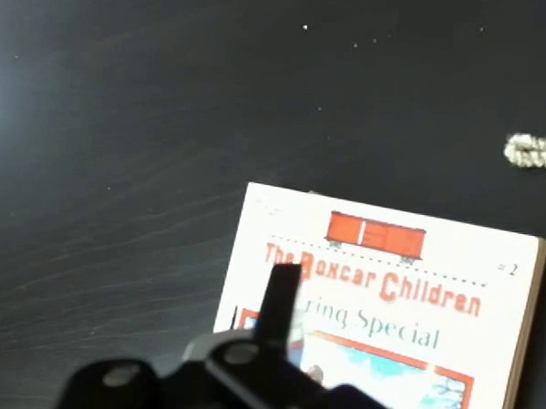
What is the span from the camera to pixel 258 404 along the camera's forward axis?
4.00 inches

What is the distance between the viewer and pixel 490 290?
0.241m

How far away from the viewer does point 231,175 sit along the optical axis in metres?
0.362

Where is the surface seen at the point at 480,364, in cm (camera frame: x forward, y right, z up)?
(23.9, 7.7, -6.0)

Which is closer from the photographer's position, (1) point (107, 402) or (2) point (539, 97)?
(1) point (107, 402)

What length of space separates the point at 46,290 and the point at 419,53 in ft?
0.847

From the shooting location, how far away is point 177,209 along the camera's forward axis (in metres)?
0.377

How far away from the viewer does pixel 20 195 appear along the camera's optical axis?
1.444ft

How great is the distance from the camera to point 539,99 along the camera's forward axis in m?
0.285

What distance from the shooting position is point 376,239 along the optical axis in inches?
10.63

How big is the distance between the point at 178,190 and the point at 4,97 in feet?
0.522

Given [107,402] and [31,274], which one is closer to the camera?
[107,402]

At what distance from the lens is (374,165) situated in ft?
1.052

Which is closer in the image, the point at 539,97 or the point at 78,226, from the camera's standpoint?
the point at 539,97

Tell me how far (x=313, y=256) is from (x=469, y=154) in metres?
0.086

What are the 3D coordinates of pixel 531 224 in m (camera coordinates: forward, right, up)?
(0.279, 0.112, -0.009)

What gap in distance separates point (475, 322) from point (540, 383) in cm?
5.3
